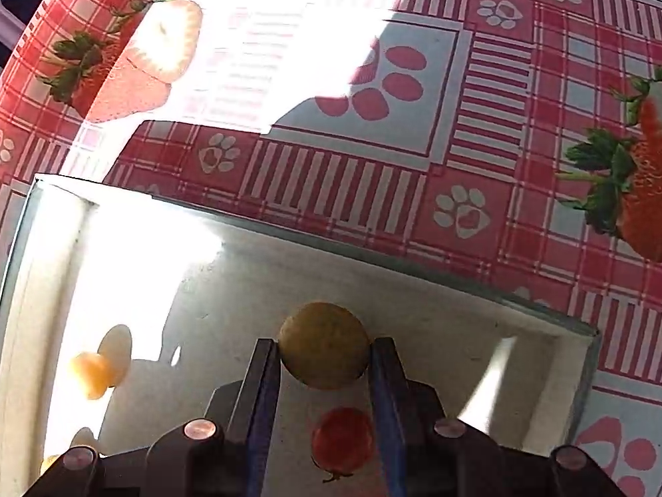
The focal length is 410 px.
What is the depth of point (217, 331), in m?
0.143
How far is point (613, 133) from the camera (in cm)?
12.2
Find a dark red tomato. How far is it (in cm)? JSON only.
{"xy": [340, 442], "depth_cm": 11.1}
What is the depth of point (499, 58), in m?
0.139
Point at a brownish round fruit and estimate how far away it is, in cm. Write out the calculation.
Pixel: (323, 340)
Edges: (292, 314), (356, 378)
Span in the image = sqrt((356 - 292)**2 + (378 - 314)**2) = 91 px
Actual span ~ 2.7 cm
Distance = focal length * actual span / span in the image = 410 * 2.7 / 91 = 12.2 cm
